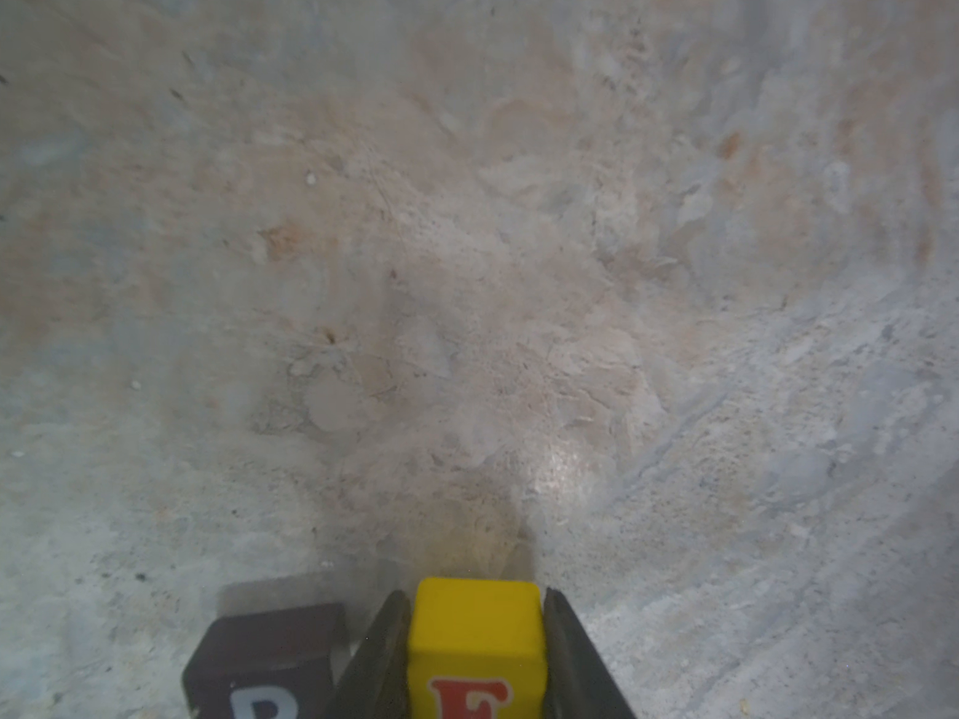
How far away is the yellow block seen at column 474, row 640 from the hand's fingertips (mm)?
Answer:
About 18 millimeters straight-line.
